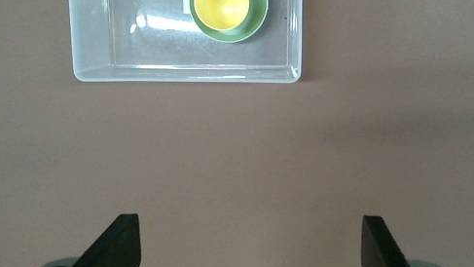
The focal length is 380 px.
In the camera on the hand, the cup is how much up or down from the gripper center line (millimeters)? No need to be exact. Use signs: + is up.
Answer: 161
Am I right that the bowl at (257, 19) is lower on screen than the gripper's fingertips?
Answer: no
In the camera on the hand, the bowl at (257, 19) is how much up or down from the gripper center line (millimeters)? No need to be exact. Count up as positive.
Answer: 138
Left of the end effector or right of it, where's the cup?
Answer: left
